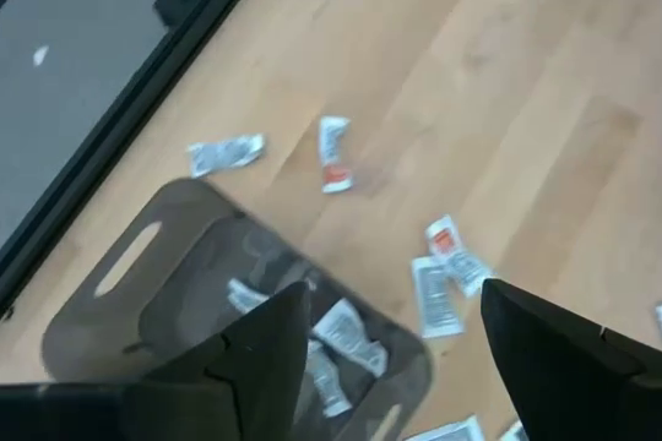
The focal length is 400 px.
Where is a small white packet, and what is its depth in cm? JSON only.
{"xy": [337, 330], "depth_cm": 29.6}
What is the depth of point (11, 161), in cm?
31.0
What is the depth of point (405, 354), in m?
0.300
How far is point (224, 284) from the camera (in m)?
0.302
